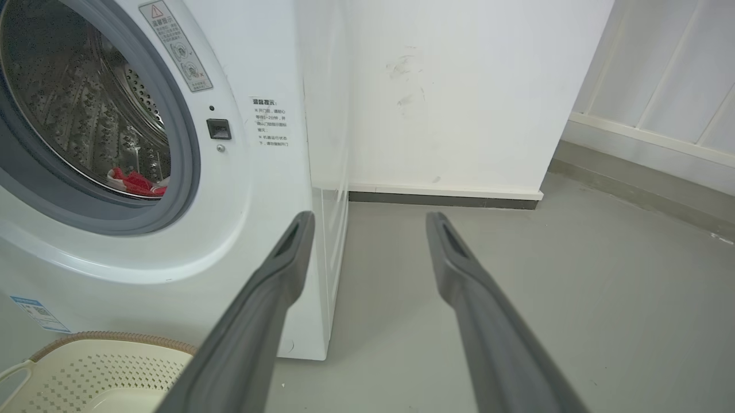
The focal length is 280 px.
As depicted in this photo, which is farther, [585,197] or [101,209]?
[585,197]

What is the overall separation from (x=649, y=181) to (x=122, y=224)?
1651 mm

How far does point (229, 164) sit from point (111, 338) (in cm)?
38.7

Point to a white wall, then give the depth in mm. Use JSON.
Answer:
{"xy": [459, 86], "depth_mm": 803}

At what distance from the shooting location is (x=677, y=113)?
104.6 cm

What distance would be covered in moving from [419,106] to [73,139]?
796 mm

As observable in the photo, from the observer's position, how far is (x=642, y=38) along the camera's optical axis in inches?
40.33

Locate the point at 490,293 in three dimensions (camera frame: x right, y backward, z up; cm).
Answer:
(3.4, -7.6, -2.4)

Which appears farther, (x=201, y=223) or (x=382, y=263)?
(x=382, y=263)

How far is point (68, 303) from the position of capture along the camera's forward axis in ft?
1.584

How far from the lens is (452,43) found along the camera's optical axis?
2.439 feet

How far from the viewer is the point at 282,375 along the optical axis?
0.546 meters

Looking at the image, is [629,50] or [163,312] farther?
[629,50]

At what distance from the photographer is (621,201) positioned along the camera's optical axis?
108.0 cm

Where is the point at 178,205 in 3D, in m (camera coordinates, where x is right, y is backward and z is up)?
(-0.245, -0.367, -0.003)

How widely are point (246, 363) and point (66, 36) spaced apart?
2.503 feet

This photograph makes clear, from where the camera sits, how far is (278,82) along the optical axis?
0.259m

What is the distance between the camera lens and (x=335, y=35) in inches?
17.13
